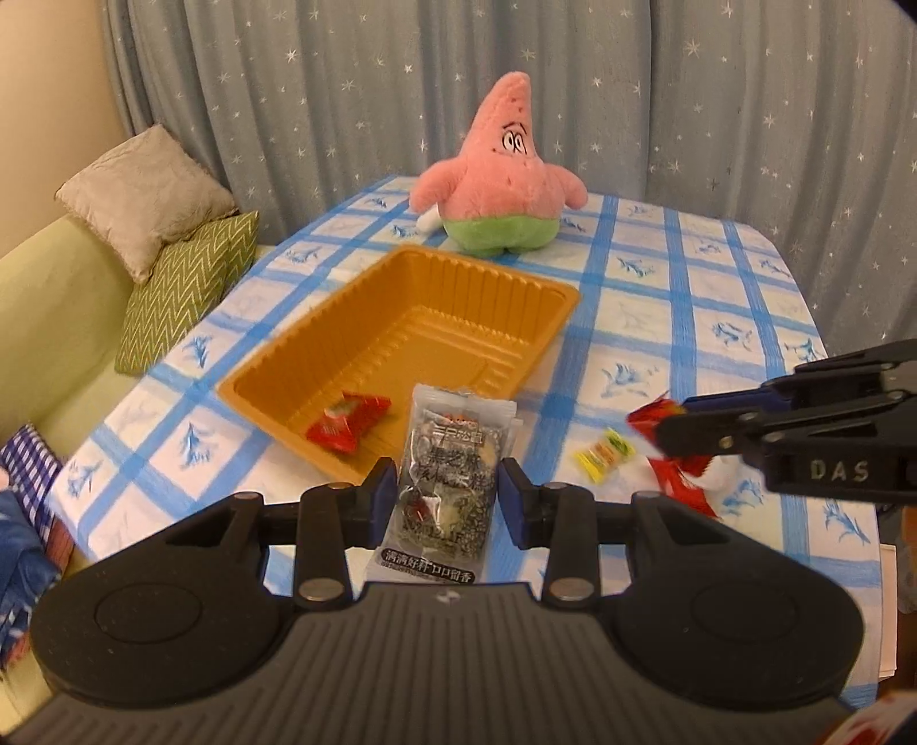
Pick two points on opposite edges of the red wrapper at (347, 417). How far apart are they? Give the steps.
Physical size ≈ 3.3 cm
Endpoints: (332, 406), (365, 432)
Size in pixels = sqrt((365 - 332)^2 + (432 - 406)^2) = 42 px
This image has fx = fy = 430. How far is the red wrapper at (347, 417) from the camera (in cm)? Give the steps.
Depth = focal length * physical size / size in pixels = 430 * 3.3 / 42 = 33.8 cm
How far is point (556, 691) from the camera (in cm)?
4.0
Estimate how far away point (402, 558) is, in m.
0.139
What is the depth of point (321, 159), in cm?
94.6
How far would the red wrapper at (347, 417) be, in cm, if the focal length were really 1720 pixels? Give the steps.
Depth = focal length * physical size / size in pixels = 1720 * 3.3 / 42 = 135.1 cm
